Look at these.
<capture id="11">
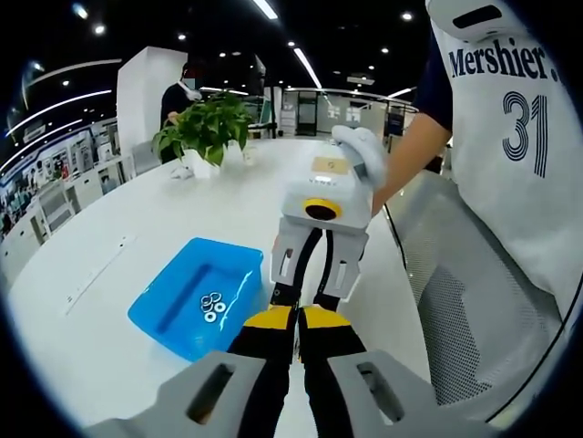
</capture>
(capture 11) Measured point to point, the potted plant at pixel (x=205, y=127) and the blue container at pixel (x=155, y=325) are 57.4 centimeters apart.
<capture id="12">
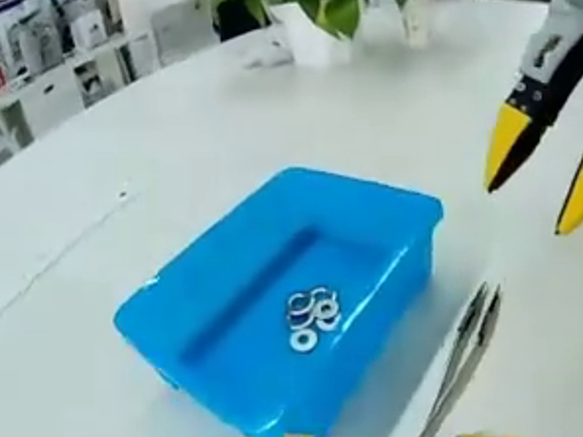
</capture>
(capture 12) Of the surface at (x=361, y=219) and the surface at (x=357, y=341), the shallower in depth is the surface at (x=357, y=341).
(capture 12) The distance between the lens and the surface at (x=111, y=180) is 50.3 centimeters.
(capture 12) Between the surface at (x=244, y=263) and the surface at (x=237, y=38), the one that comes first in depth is the surface at (x=244, y=263).
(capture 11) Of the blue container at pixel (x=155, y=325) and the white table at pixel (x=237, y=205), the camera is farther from the white table.
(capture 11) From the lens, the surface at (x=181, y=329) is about 18.2 centimeters away.
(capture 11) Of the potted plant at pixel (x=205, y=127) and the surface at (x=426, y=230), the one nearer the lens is the surface at (x=426, y=230).
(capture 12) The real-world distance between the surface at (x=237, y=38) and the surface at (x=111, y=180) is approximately 92.0 centimeters.
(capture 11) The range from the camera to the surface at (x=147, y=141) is 169.1 centimeters.
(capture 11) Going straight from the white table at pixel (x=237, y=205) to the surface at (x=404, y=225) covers 40.8 centimeters.
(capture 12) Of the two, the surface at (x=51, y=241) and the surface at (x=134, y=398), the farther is the surface at (x=51, y=241).
